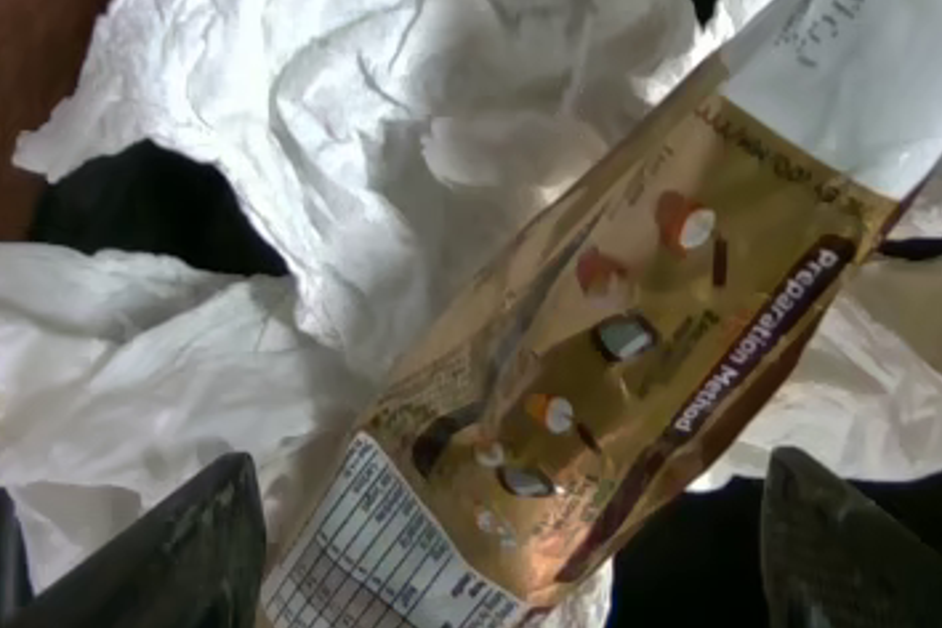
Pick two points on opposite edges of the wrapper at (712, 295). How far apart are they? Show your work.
Real size ~ 2.5 cm
Endpoints: (589, 173), (787, 370)
Size in pixels = sqrt((787 - 589)**2 + (370 - 173)**2) = 279 px
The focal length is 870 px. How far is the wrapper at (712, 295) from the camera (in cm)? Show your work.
Distance from the camera = focal length * real size / size in pixels = 870 * 2.5 / 279 = 7.8 cm
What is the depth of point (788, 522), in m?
0.086
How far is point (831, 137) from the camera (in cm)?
6.9
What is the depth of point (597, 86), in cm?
9.8
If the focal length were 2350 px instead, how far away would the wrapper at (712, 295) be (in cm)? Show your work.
Distance from the camera = focal length * real size / size in pixels = 2350 * 2.5 / 279 = 21.1 cm
